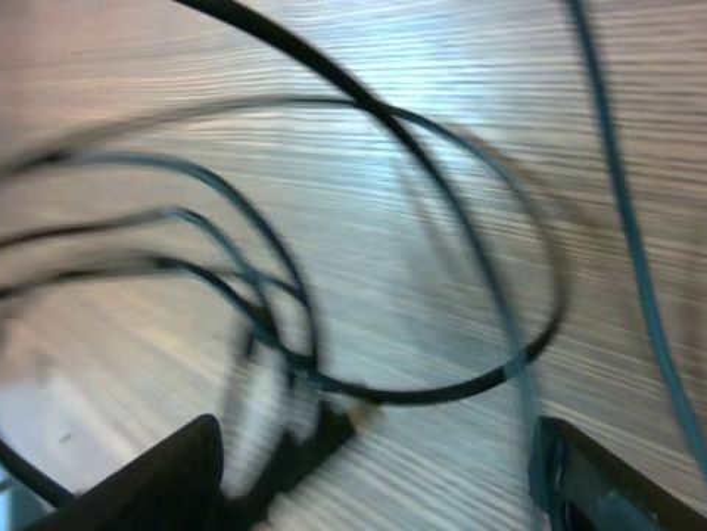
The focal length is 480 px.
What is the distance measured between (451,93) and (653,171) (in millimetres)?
79

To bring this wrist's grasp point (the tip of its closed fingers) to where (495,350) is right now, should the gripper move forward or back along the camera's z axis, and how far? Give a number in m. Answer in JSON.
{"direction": "forward", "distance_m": 0.086}

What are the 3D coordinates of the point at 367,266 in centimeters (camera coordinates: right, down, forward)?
(0.7, 0.0, 21.9)

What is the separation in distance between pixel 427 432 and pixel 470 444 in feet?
0.067

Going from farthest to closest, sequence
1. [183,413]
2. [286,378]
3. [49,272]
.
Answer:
[49,272]
[183,413]
[286,378]

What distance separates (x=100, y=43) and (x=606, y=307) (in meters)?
0.394

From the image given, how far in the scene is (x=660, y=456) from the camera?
0.480 feet

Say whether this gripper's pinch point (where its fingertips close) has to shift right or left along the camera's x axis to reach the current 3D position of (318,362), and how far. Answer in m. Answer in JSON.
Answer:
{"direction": "left", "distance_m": 0.023}

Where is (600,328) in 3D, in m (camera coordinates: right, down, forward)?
(0.083, 0.021, 0.155)

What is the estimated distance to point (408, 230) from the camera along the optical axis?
20.2cm

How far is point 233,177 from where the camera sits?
0.278 m

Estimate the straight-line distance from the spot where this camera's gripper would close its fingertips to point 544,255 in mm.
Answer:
102

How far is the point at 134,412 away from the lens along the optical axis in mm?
386

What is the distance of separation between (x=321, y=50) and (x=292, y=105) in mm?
30

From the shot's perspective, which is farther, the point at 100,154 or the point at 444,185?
the point at 100,154

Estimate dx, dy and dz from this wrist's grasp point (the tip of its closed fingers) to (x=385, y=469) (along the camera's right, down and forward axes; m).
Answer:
(0.009, 0.061, 0.128)

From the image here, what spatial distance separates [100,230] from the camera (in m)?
0.396

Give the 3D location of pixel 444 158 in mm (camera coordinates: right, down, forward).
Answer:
(36, -43, 188)

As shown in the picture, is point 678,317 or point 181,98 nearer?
point 678,317

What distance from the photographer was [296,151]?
242mm

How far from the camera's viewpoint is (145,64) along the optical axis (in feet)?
1.084

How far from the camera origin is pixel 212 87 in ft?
0.930

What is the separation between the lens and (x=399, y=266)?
207mm

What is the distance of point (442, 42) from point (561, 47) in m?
0.048

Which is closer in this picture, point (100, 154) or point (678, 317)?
point (678, 317)

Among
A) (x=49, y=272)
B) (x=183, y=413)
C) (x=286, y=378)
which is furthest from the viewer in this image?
(x=49, y=272)

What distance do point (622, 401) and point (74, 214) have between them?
43.9cm
